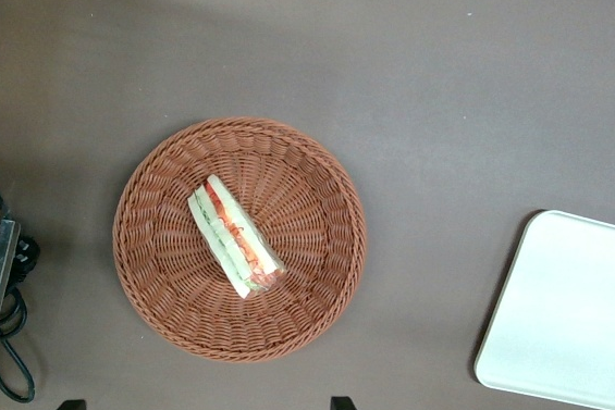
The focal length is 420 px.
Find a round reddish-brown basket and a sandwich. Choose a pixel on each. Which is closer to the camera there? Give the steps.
Round reddish-brown basket: pixel (159, 296), depth ≈ 52.3 cm
Sandwich: pixel (234, 239), depth ≈ 44.6 cm
Compare the depths: 44.6 < 52.3
Closer: sandwich
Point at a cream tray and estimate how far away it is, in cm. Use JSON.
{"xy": [560, 318], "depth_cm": 59.7}
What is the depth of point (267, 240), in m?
0.531
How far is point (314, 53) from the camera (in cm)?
50.7
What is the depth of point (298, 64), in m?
0.508
